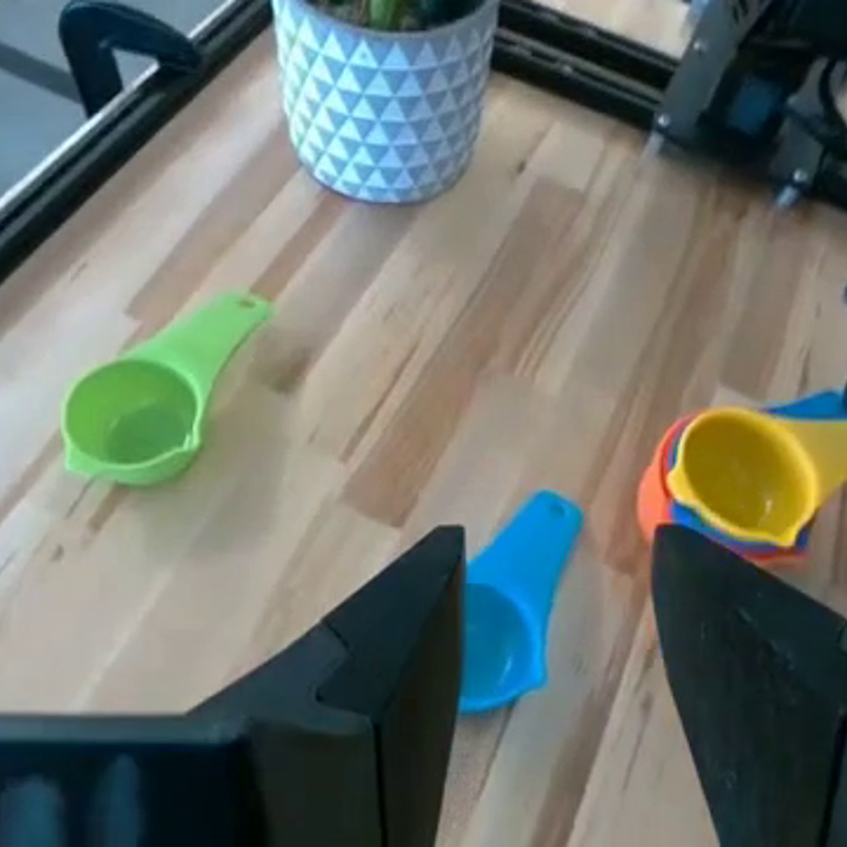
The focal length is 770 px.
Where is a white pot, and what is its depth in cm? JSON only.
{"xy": [382, 85], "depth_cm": 42.9}
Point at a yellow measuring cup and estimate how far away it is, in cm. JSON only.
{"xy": [763, 462], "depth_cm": 40.4}
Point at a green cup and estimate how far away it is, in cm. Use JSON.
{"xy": [135, 403], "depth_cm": 40.5}
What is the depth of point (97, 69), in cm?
54.1
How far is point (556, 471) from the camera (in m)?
0.434
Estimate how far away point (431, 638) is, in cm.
7.6
